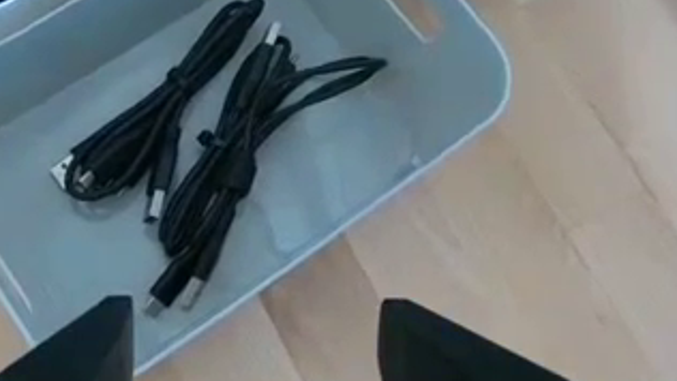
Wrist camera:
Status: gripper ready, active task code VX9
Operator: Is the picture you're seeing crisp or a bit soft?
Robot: It is a bit soft and low in resolution, though the main objects are still easy to make out.
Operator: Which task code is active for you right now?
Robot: VX9
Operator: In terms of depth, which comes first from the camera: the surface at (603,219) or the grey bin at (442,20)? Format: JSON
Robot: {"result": "grey bin at (442,20)"}
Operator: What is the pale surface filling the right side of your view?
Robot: A light wood surface
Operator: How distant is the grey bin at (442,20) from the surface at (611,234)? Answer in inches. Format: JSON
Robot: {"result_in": 5.6}
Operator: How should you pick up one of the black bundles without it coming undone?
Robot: Grip it gently around its tied middle
